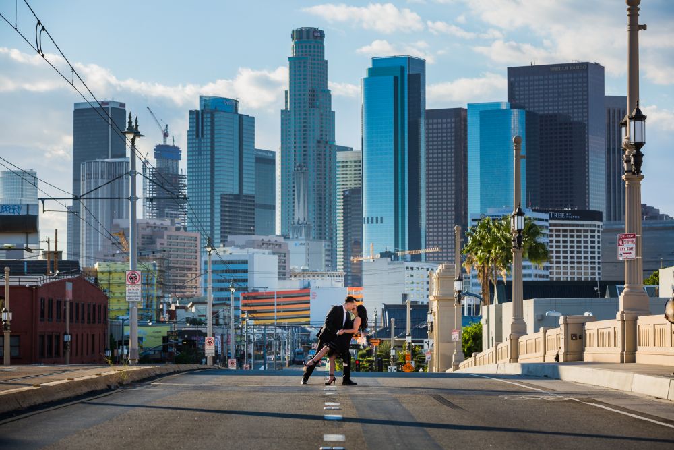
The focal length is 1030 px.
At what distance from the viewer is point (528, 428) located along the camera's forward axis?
41.3ft

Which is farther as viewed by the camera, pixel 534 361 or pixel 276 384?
pixel 534 361

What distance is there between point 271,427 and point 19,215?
229 ft

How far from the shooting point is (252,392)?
18.3 metres

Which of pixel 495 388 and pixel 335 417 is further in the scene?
pixel 495 388

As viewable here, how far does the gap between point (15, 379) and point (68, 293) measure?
56.0 meters

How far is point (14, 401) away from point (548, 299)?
6440 centimetres

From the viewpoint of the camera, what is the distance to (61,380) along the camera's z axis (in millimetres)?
18875

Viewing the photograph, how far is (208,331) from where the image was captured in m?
67.6

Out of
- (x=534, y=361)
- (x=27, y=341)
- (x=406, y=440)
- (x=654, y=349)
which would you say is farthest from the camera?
(x=27, y=341)

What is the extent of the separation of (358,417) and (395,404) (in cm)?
230

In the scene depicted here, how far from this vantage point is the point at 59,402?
650 inches

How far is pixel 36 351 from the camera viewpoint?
69688 mm

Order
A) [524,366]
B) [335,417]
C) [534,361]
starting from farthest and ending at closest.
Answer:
[534,361], [524,366], [335,417]

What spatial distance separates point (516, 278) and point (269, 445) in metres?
29.2

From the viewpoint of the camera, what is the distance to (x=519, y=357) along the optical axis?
42.8 meters

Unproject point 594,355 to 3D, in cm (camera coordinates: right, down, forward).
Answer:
(770, 391, 3084)

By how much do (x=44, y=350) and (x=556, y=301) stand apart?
36929 millimetres

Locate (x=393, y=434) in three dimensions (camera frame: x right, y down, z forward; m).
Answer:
(0.65, 2.40, 11.82)

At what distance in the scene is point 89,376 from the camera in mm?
20344

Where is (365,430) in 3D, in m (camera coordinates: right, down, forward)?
(0.34, 2.42, 12.15)

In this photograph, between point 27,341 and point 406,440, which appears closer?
point 406,440

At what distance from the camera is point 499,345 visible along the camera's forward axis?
50031 mm
